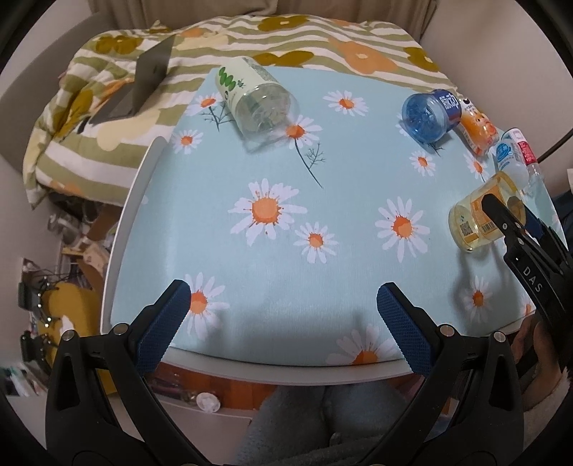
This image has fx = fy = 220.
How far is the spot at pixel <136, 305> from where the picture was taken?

14.1 cm

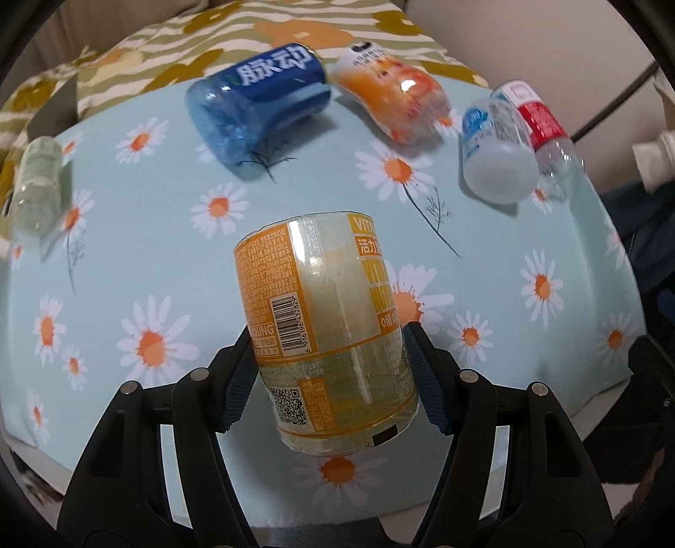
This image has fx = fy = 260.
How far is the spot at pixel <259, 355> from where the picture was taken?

8.1 cm

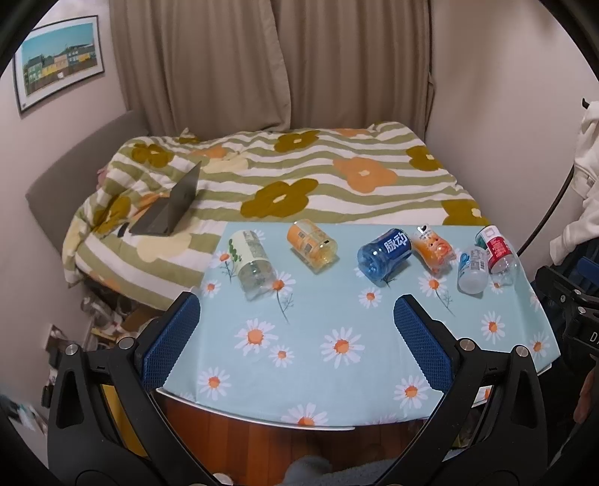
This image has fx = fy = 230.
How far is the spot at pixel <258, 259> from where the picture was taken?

36.8 cm

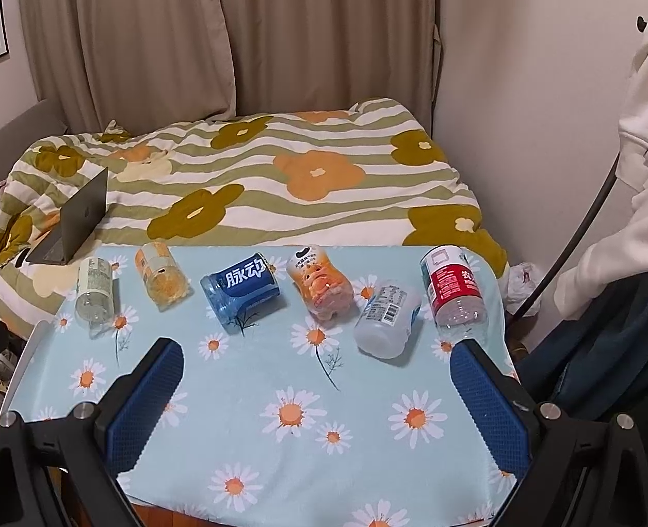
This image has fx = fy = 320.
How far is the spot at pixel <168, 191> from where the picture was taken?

97.9 cm

